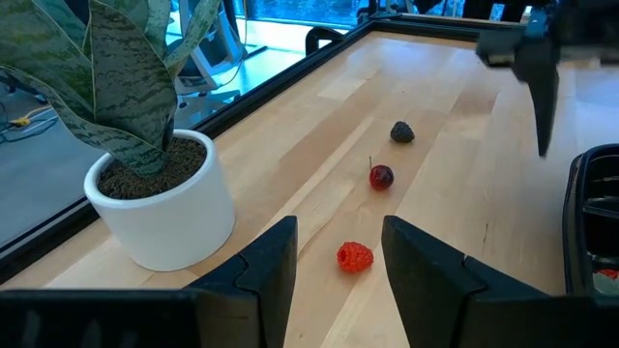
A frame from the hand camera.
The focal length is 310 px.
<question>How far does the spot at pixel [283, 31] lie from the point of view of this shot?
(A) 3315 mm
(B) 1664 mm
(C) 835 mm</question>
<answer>A</answer>
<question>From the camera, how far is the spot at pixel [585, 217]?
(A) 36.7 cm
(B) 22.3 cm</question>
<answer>B</answer>
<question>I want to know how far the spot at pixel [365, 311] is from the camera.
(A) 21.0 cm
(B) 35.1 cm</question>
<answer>A</answer>
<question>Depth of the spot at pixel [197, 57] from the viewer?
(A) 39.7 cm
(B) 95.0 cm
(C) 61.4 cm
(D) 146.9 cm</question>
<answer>D</answer>
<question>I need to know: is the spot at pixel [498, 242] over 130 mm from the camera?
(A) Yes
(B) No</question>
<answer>A</answer>
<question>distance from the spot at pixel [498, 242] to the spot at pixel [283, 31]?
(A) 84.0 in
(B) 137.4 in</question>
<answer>B</answer>
